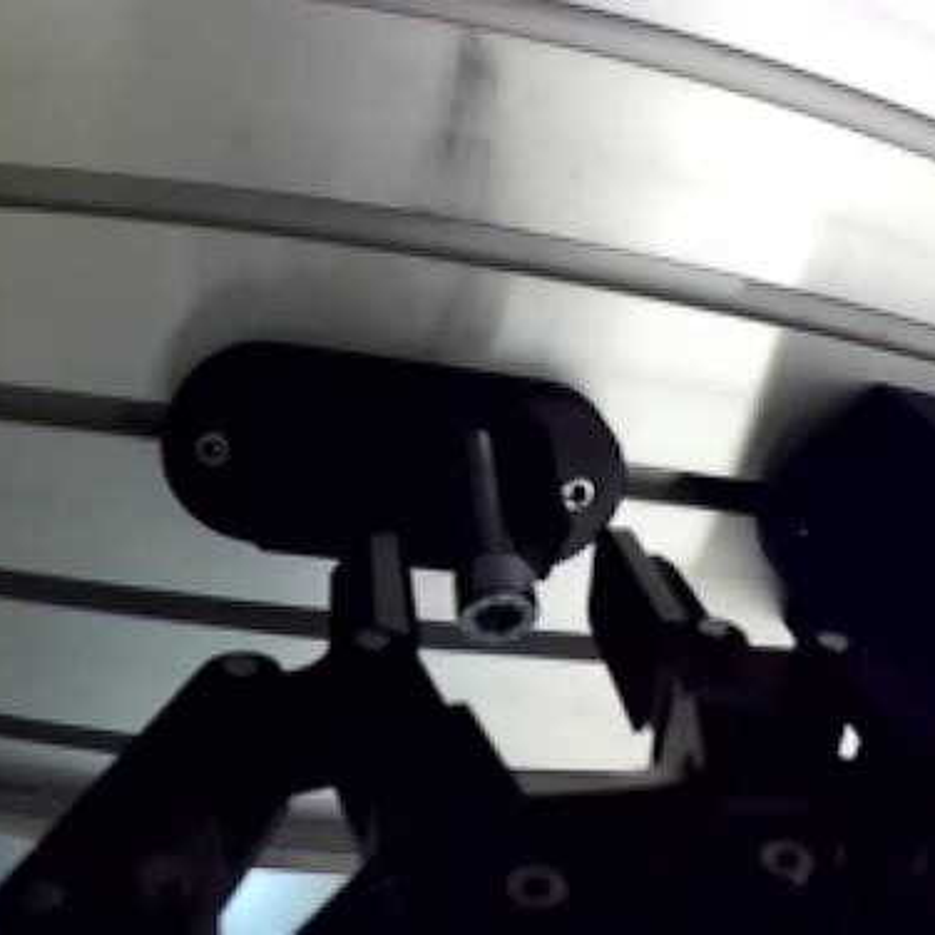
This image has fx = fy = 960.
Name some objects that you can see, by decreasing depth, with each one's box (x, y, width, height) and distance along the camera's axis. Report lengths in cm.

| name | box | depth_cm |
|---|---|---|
| metal hex bolt | [560, 477, 37, 35] | 21.3 |
| black oval plate | [162, 343, 462, 234] | 20.4 |
| metal hex bolt | [194, 430, 37, 38] | 20.4 |

